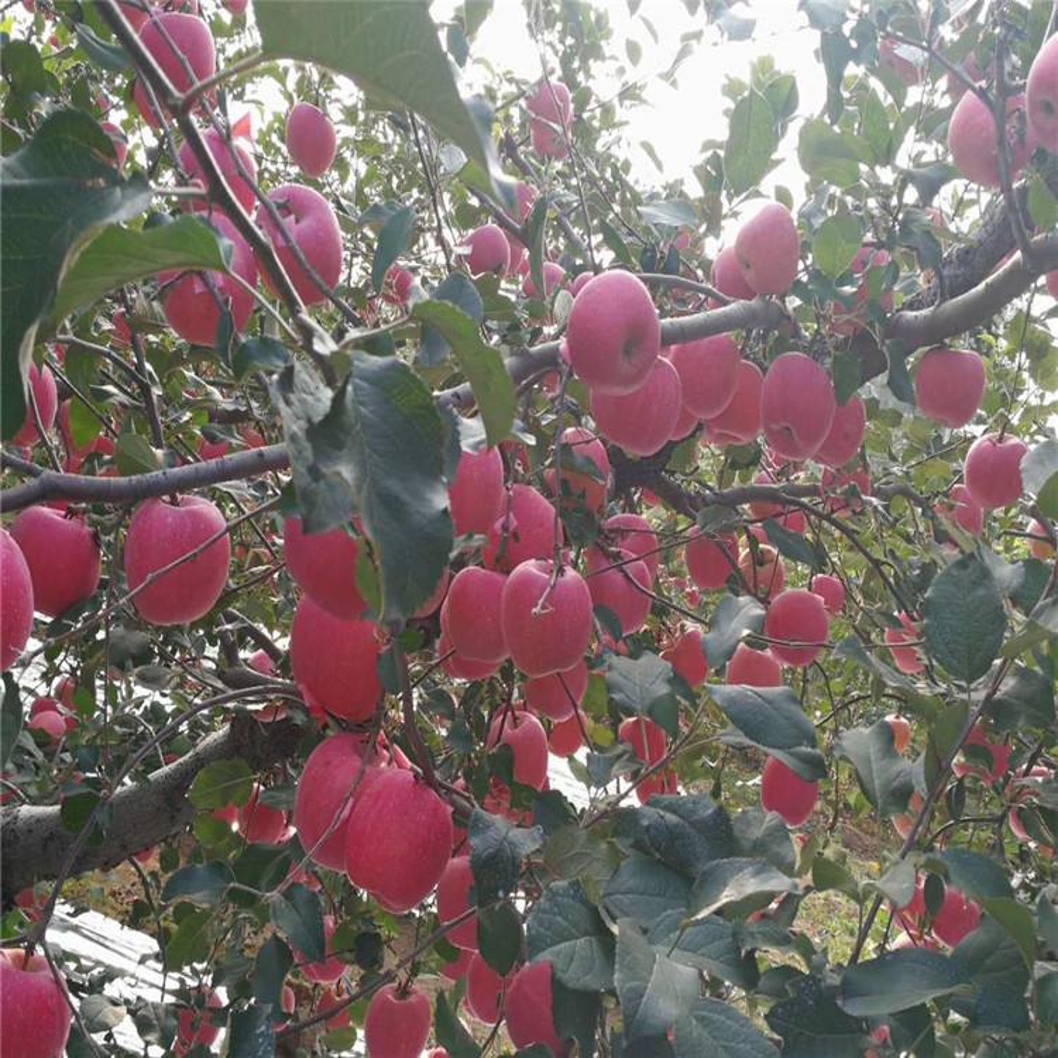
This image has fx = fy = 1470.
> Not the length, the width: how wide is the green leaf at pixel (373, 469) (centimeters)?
About 6 centimeters, judging by the image.
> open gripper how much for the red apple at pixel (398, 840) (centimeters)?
Best guess: 8 centimeters.
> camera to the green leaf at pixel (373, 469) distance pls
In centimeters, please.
That's 53 centimeters.
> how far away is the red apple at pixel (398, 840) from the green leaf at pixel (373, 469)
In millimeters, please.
approx 351 millimeters
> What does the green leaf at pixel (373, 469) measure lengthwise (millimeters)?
Approximately 97 millimeters.
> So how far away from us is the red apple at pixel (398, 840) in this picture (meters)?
Roughly 0.82 meters.
